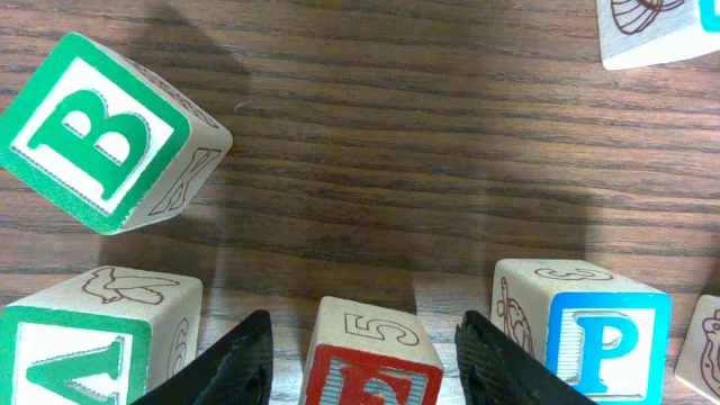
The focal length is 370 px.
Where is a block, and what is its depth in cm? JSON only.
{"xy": [114, 145], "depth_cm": 7.2}
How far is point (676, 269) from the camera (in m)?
0.117
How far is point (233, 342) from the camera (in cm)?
7.4
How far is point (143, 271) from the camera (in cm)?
10.3
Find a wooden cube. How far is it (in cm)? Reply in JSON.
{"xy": [374, 365], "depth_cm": 8.0}
